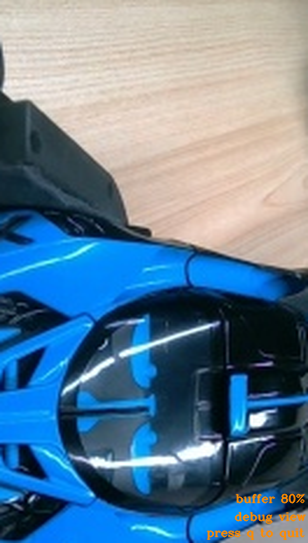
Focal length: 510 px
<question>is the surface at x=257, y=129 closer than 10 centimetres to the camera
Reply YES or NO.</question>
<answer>NO</answer>
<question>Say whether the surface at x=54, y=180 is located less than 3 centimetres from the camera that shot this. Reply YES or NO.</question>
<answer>NO</answer>
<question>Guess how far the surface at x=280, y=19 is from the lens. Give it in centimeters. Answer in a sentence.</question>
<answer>The camera is 32.8 centimetres from the surface at x=280, y=19.</answer>
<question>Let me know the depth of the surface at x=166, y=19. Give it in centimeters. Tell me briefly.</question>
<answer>Looks like 25.5 centimetres.</answer>
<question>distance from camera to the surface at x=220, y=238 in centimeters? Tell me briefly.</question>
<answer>Estimated at 27.2 centimetres.</answer>
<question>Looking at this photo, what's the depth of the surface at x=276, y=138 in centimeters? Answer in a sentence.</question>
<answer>It's about 31.8 centimetres away.</answer>
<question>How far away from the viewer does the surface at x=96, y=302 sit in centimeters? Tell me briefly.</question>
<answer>Around 7.6 centimetres.</answer>
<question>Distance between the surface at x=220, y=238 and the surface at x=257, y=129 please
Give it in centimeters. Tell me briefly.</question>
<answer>7.4 centimetres</answer>
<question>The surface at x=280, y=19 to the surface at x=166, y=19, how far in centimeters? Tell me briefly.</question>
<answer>Close to 10.5 centimetres.</answer>
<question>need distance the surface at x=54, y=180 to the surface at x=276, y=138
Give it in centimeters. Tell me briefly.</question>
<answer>Looks like 26.7 centimetres.</answer>
